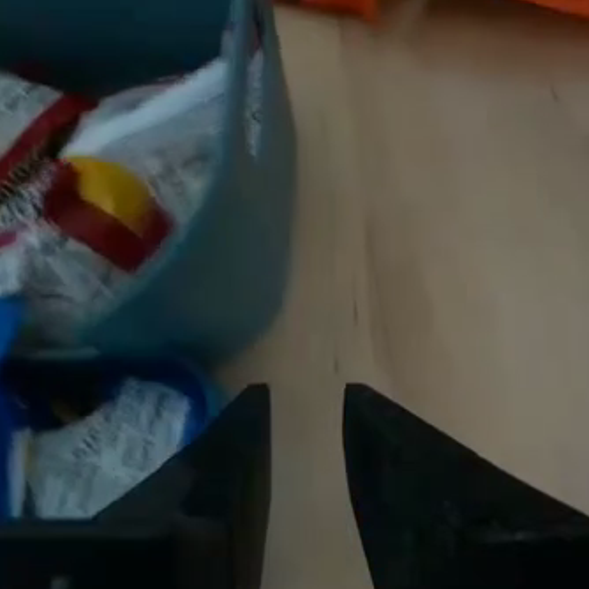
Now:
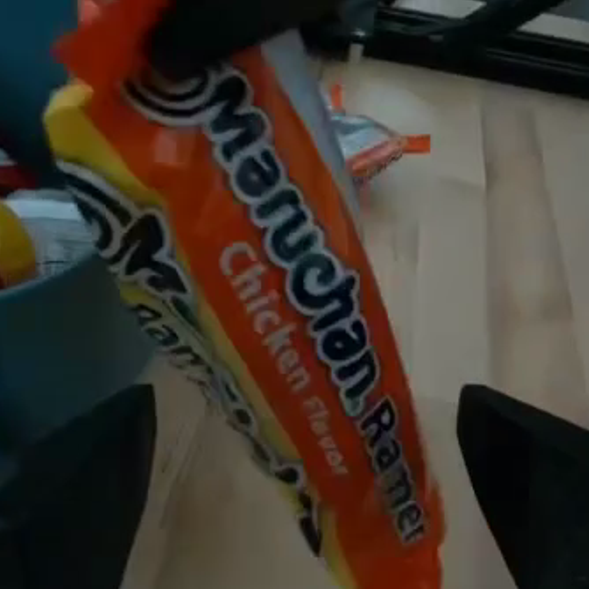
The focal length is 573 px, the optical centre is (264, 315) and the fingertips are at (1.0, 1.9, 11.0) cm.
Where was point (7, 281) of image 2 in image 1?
[141, 231]
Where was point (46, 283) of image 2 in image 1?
[195, 221]
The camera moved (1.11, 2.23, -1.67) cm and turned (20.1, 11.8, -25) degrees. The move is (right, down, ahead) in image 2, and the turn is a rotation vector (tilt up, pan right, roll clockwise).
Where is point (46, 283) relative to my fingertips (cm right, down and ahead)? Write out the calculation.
Same point in image 1: (195, 221)
Lens distortion: small
Corrected for the turn = (195, 221) rotated by (-20.1, -11.8, 25) degrees = (78, 371)
Shift in y = 371 - 283 = 88 px
Pixels from centre = 371 - 315 = 56 px
Depth = (focal length · move down - pixels from centre · move ahead) / shift = (573 · 2.23 - 56 · (-1.67)) / 88 = (1277.79 - (-93.52)) / 88 = 1371.31 / 88 = 15.6 cm
Right of the camera = (x - centre x) · depth / focal length = (46 - 264) · 15.6 / 573 = -5.9 cm
Down from the camera = (y - centre y) · depth / focal length = (283 - 315) · 15.6 / 573 = -0.9 cm
From the fingertips = (right, down, depth) - fingertips = (-5.9, -0.9, 15.6) - (1.0, 1.9, 11.0) = (-6.9, -2.8, 4.6) cm
Between the fingers? no
